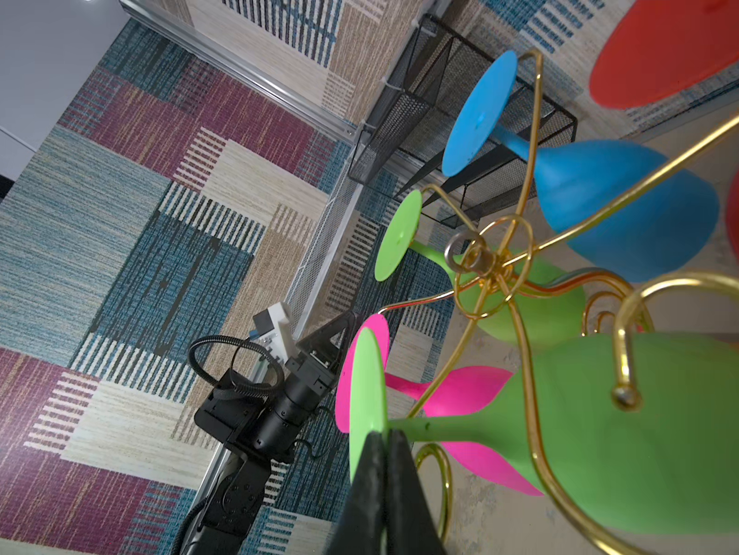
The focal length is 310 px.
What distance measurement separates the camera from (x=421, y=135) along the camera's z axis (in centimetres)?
72.9

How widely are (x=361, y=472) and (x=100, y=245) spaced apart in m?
0.797

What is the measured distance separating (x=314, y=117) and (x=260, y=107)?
5.09 inches

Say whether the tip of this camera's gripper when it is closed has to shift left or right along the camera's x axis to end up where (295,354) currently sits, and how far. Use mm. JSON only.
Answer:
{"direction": "left", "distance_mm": 105}

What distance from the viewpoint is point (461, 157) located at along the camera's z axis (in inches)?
7.89

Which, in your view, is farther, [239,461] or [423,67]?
[423,67]

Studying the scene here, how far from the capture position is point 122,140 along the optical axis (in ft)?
2.239

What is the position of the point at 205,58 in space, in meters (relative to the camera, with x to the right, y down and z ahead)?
(-0.378, -0.476, 0.740)

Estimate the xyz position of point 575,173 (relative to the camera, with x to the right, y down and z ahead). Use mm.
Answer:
(134, -63, 195)

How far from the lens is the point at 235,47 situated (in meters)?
0.706

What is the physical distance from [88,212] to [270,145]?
1.275 ft

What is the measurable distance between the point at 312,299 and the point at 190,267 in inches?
10.68

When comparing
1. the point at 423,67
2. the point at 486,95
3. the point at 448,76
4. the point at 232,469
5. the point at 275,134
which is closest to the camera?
the point at 486,95

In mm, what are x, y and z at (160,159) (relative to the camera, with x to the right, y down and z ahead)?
(-453, -241, 701)

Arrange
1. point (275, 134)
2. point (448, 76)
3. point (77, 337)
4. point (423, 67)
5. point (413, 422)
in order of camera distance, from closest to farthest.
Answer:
1. point (413, 422)
2. point (423, 67)
3. point (448, 76)
4. point (77, 337)
5. point (275, 134)

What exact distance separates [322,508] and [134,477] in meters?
0.393

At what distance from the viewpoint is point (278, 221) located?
0.765 metres

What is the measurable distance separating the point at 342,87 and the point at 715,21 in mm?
700

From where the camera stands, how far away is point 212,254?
71.6cm

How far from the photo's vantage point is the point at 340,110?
0.764 meters

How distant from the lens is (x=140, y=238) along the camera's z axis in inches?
26.68

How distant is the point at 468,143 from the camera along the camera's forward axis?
0.651ft

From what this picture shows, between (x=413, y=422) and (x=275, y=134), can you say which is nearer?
(x=413, y=422)

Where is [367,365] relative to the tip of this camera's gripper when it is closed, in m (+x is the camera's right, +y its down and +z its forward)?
(-0.004, -0.020, 0.016)

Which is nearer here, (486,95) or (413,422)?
(413,422)

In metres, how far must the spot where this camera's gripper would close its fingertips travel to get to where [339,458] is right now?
0.764

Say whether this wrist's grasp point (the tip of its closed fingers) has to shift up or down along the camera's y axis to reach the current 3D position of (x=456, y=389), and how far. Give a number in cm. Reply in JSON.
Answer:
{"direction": "down", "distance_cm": 3.0}
